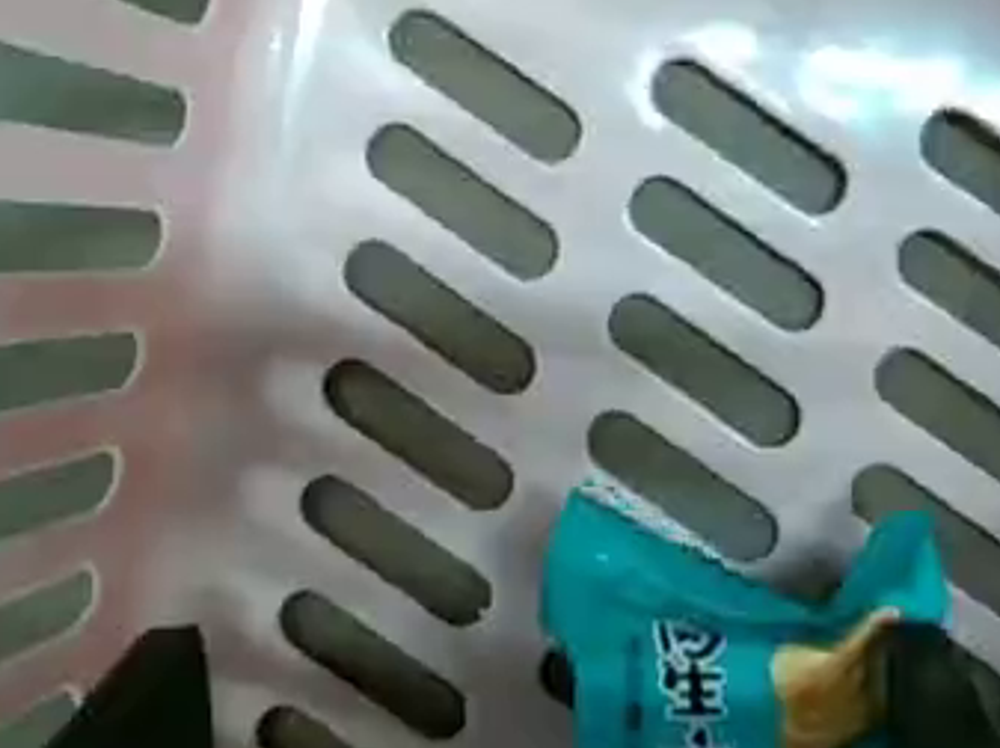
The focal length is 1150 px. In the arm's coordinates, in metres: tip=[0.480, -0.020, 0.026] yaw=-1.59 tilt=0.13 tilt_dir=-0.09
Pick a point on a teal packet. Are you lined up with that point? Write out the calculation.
Teal packet: pixel (728, 713)
Spot straight below the gripper: (557, 617)
Gap right in the image ~ 0.023 m
Gap up in the image ~ -0.011 m
Image right, in the arm's axes = (cos(yaw), sin(yaw)) = (cos(-1.59), sin(-1.59)) = (-0.019, -1.000)
Image up, in the arm's axes = (-sin(yaw), cos(yaw)) = (1.000, -0.019)
Move = gap right * image right + gap up * image up = 0.023 * (-0.019, -1.000) + (-0.011) * (1.000, -0.019) = (-0.011, -0.023) m
Goal = tip + move = (0.480, -0.020) + (-0.011, -0.023) = (0.469, -0.043) m
Length of the move = sqrt((-0.011)**2 + (-0.023)**2) = 0.025 m
Lined up (within 0.02 m)? 0.025 >= 0.02, so no
